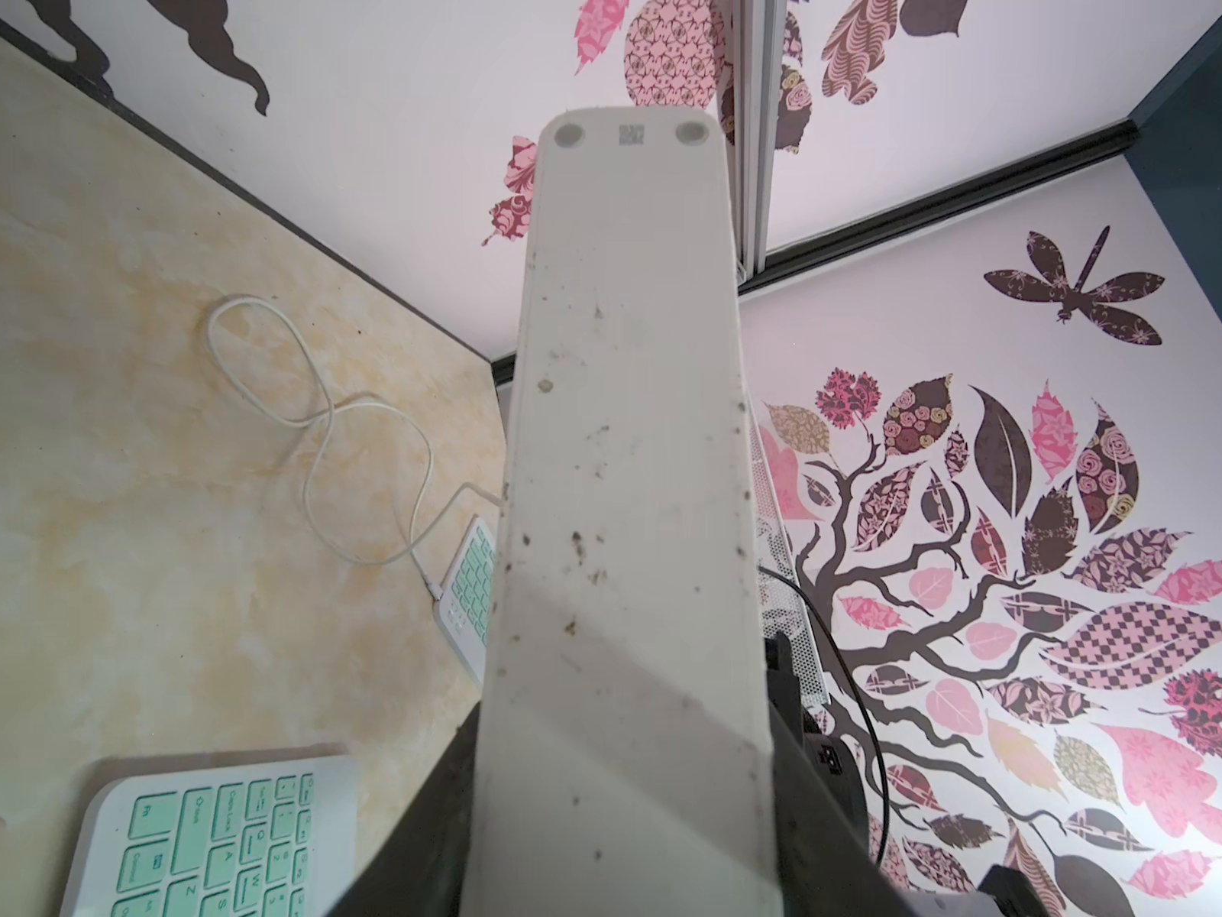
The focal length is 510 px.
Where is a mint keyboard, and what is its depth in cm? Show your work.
Position in the image: (217, 857)
Edges: (128, 845), (311, 845)
Size in the image = 311 − 128 = 183 px
True size ≈ 9.6 cm
Depth = focal length × true size ÷ size in the image = 510 × 9.6 ÷ 183 = 26.8 cm
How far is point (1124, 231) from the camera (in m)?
0.69
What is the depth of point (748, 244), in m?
0.69
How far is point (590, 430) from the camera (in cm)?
8.9
